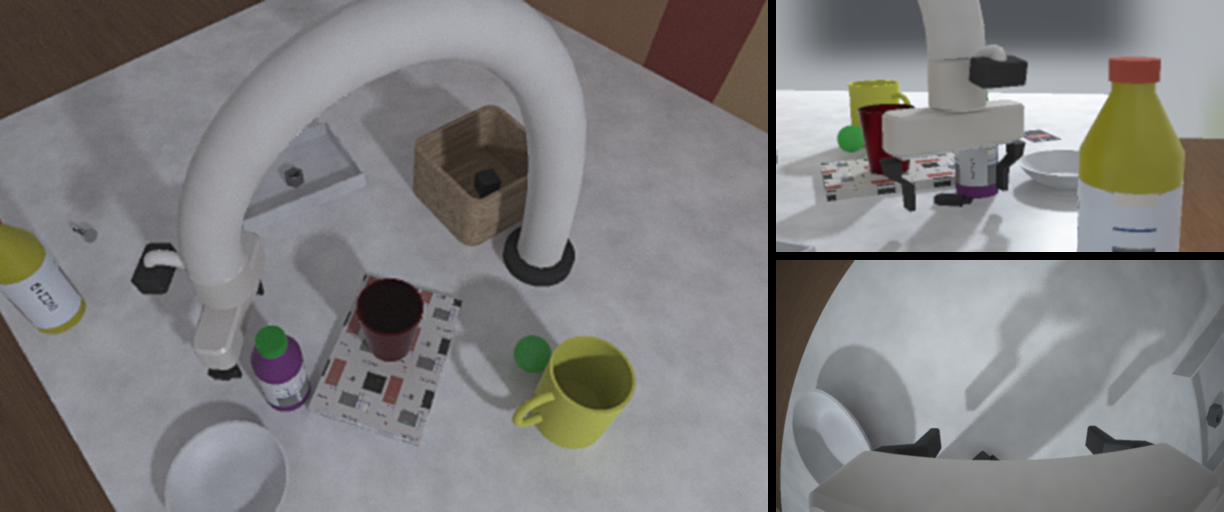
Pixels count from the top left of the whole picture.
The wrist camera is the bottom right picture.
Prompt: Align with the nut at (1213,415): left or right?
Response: right

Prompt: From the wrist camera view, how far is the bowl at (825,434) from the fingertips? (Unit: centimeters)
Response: 19.4 centimeters

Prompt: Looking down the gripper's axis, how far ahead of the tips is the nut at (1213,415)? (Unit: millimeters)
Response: 10 millimeters

